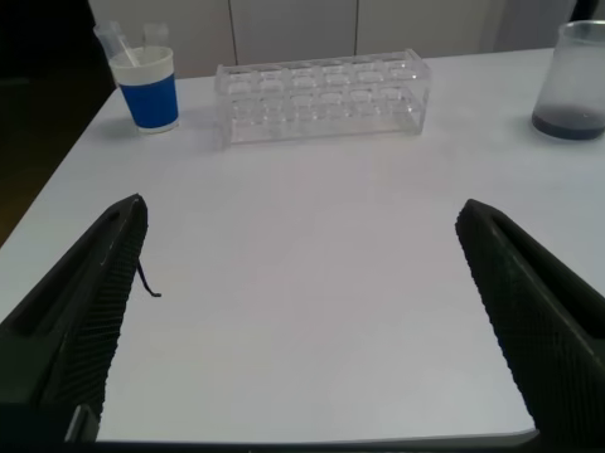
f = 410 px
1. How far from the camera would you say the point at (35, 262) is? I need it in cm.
Estimated at 34.5 centimeters.
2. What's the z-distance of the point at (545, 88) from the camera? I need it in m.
Close to 0.471 meters.
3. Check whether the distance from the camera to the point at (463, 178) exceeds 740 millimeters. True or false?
False.
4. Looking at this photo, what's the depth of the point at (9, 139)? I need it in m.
2.230 meters, roughly.
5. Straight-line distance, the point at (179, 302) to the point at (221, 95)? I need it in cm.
I get 25.7 centimeters.
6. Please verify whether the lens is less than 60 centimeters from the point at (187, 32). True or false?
False.
